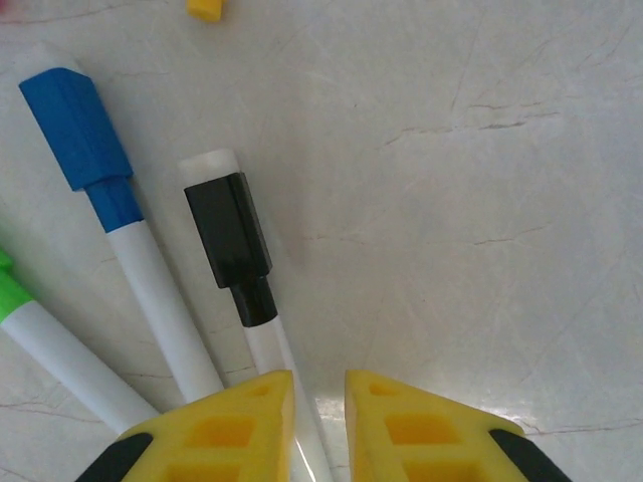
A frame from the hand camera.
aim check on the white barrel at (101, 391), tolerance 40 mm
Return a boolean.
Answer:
false
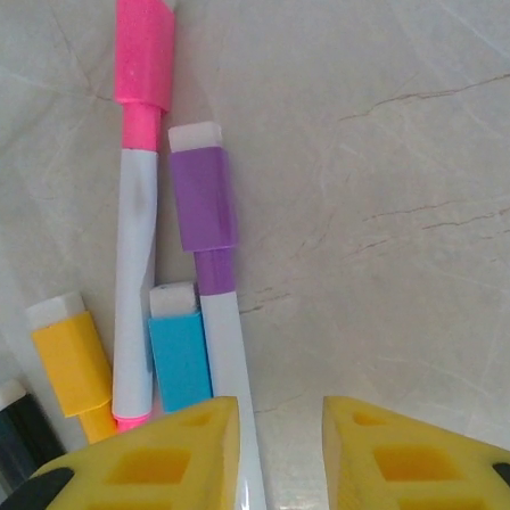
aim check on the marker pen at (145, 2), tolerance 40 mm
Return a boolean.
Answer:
false
